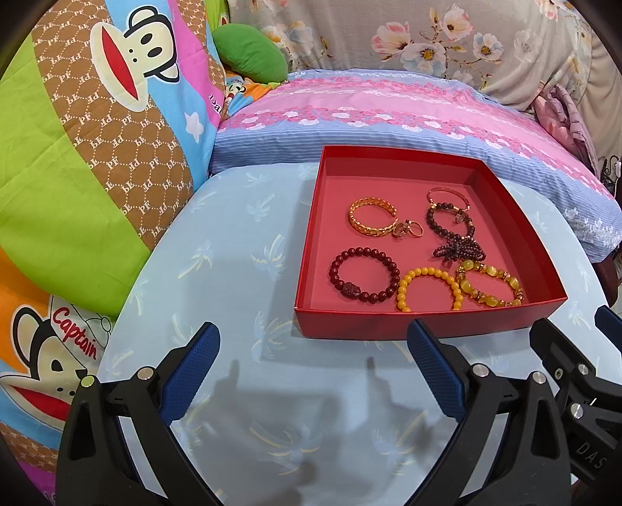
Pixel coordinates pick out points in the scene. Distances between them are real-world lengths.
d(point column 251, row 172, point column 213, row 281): 21.4 cm
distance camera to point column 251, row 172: 36.7 cm
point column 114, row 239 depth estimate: 21.4 cm
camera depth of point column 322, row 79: 73.8 cm
